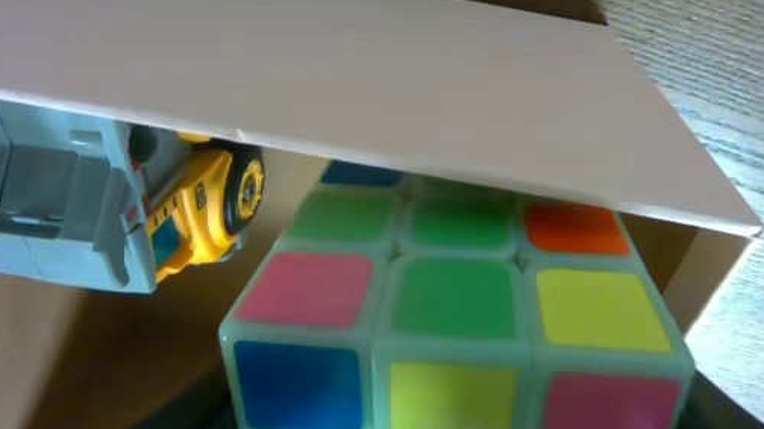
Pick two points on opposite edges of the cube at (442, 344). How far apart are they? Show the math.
Real span ≈ 2.0 cm
Endpoints: (376, 344), (528, 344)
Span in pixels = 528 − 376 = 152 px
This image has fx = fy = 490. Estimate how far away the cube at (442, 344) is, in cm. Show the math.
Distance = focal length × real span / span in pixels = 490 × 2.0 / 152 = 6.4 cm
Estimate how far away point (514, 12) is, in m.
0.157
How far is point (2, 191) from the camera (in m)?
0.121
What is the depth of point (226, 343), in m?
0.064
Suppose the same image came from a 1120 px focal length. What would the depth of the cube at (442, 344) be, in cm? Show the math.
Distance = focal length × real span / span in pixels = 1120 × 2.0 / 152 = 14.7 cm
